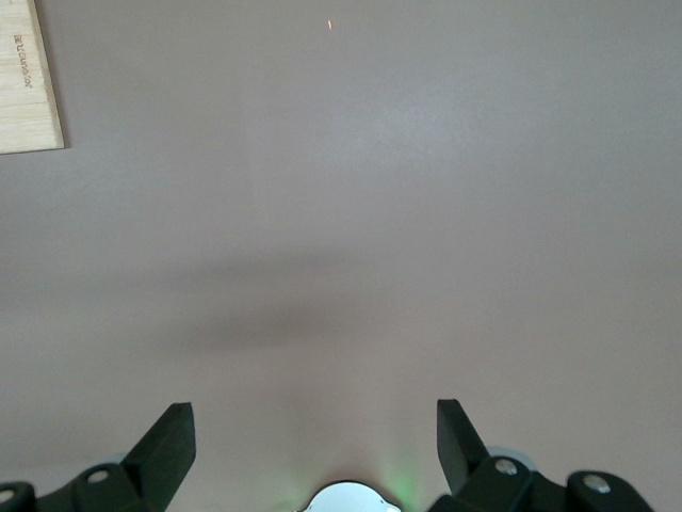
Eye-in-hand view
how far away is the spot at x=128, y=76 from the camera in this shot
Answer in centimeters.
59.5 cm.

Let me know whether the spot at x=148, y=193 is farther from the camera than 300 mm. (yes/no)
Yes.

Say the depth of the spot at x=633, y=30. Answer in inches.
22.7 in.

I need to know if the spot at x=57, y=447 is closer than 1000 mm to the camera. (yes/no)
Yes.

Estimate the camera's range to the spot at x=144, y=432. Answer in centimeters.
70.7 cm.

